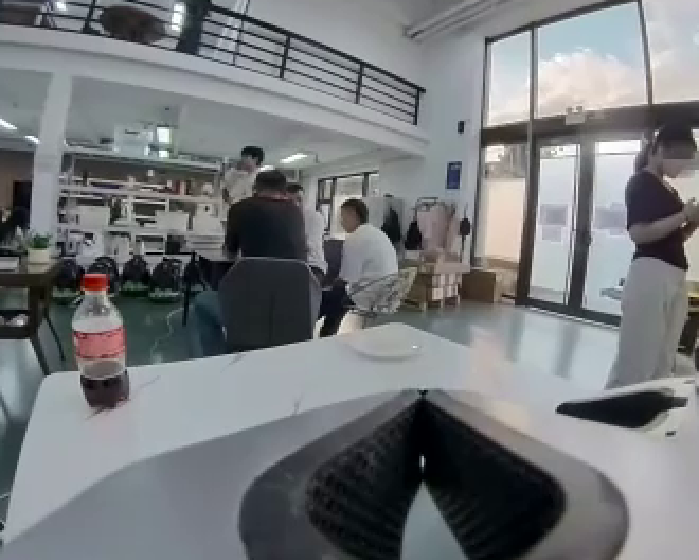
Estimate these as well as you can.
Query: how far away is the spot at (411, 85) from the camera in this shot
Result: Approx. 4859 millimeters
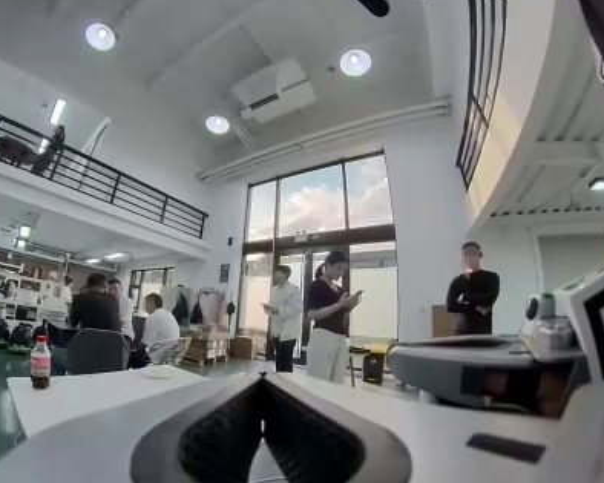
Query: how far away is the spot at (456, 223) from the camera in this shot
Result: Approx. 3718 millimeters
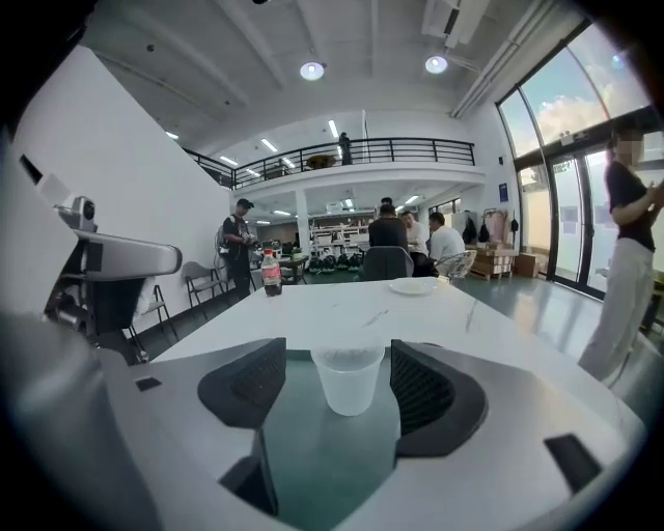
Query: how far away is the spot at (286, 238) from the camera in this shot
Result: Approx. 6227 millimeters
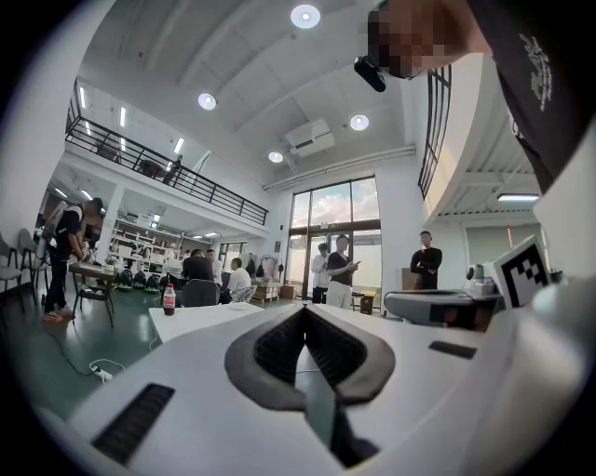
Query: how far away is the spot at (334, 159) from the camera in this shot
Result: Approx. 4762 millimeters
